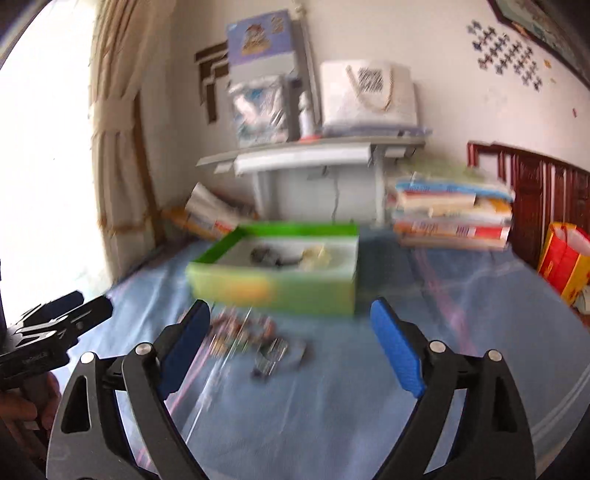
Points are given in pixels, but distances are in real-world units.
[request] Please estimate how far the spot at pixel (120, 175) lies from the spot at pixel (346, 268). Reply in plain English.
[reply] It's about 575 mm.
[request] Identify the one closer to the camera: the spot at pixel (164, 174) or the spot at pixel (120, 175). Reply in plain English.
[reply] Pretty sure it's the spot at pixel (120, 175).
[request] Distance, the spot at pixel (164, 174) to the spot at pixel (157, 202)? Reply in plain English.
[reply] It's about 101 mm.
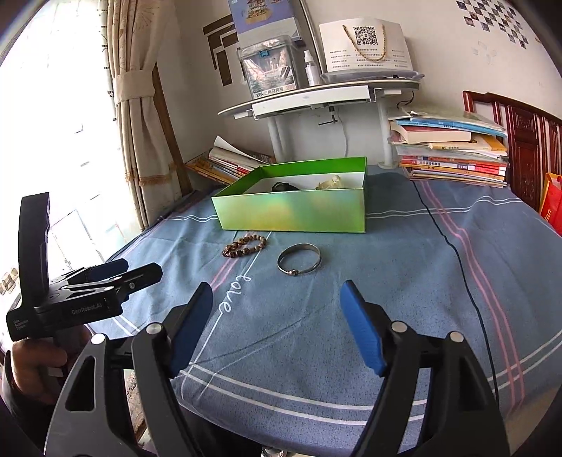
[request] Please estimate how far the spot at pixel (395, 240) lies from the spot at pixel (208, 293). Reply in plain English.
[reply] It's about 268 mm.
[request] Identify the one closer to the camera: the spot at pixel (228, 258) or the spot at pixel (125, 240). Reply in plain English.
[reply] Pretty sure it's the spot at pixel (228, 258).
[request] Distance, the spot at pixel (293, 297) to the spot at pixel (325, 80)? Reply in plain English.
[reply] It's about 443 mm.
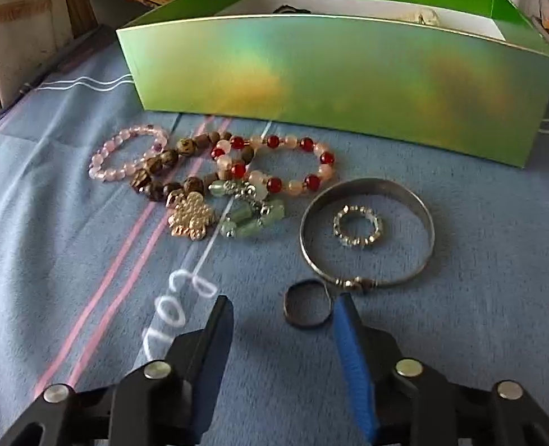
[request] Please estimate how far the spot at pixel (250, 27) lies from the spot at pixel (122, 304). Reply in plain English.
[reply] It's about 155 mm.
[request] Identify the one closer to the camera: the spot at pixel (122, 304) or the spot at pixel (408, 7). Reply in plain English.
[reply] Pretty sure it's the spot at pixel (122, 304).
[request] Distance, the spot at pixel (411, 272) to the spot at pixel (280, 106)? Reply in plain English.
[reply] It's about 127 mm.
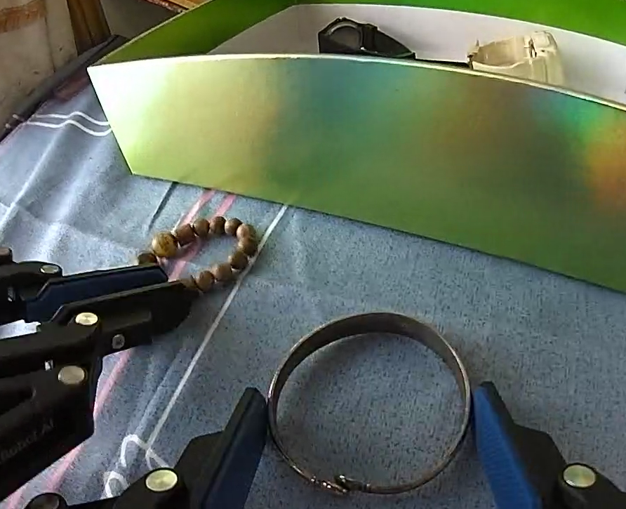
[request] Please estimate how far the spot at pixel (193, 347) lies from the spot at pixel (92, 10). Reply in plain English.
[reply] It's about 488 mm.
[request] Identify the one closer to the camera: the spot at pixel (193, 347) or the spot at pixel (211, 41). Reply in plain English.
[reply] Pretty sure it's the spot at pixel (193, 347).
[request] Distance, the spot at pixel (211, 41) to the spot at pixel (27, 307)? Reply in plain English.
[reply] It's about 210 mm.
